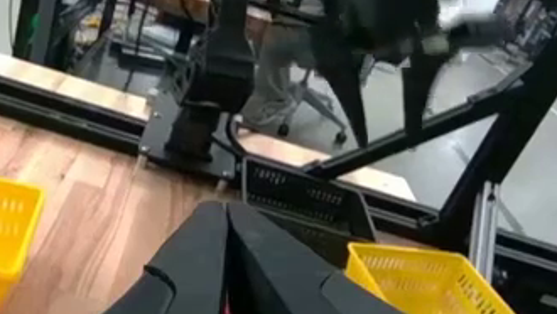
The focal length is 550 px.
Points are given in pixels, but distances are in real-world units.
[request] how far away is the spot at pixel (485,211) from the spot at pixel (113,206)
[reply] Approx. 45.3 centimeters.
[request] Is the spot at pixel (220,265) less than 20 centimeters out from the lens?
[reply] Yes.
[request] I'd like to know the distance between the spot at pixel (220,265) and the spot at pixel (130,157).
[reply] Approx. 63.2 centimeters.
